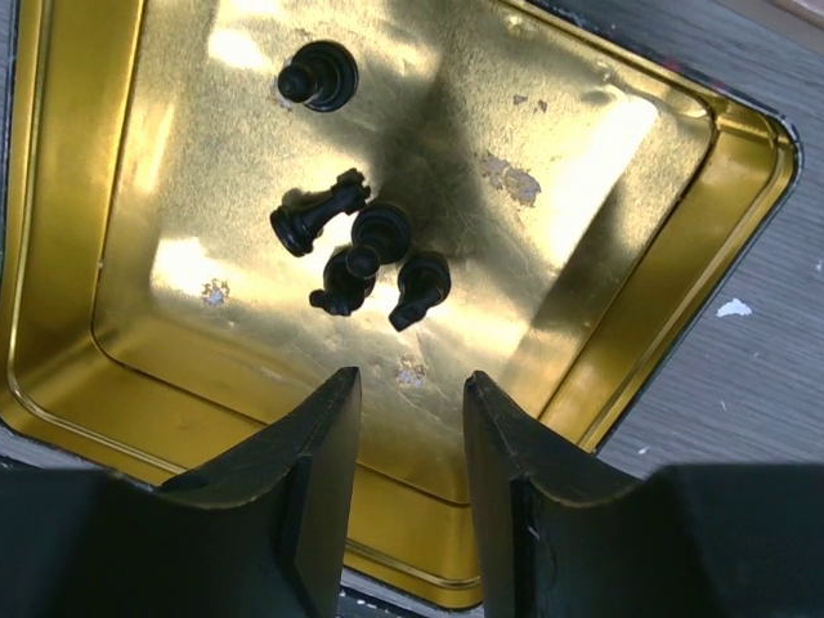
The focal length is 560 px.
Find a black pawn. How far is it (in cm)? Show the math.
Position in the image: (424, 280)
Endpoints: (392, 309), (446, 263)
Apparent size = sqrt((446 - 392)^2 + (309 - 263)^2) = 71 px
Physical size: about 2.3 cm
Distance = focal length * physical size / apparent size = 560 * 2.3 / 71 = 18.1 cm
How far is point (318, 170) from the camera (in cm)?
17.8
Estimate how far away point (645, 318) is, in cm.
15.8
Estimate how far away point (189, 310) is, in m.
0.205
